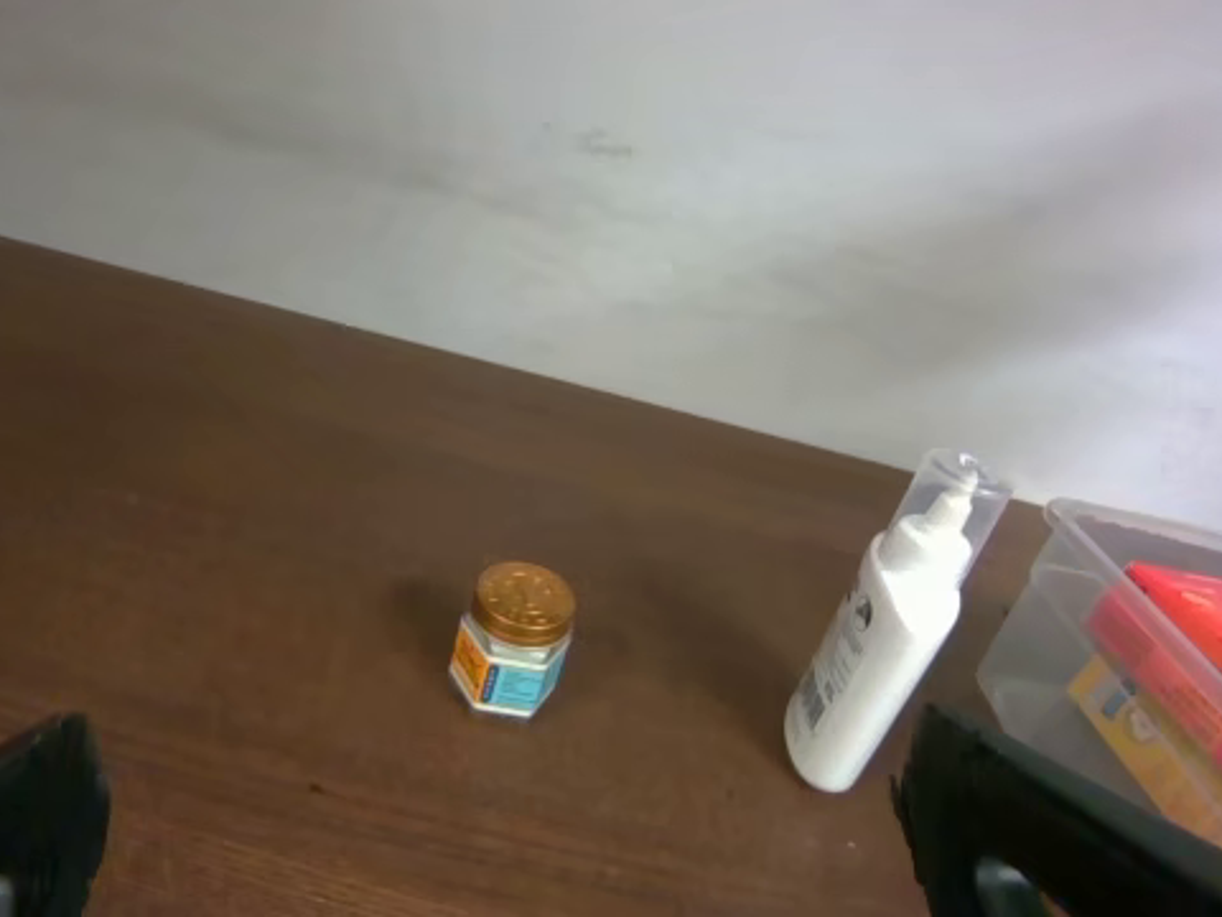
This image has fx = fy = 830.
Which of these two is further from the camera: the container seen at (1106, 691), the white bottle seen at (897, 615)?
It's the container.
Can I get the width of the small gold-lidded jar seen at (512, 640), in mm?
Looks like 40 mm.
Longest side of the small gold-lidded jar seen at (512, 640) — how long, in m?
Around 0.060 m, longest side.
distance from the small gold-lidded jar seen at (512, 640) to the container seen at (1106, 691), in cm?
Just about 24.2 cm.
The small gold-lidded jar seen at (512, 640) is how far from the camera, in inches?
Somewhere near 11.9 in.
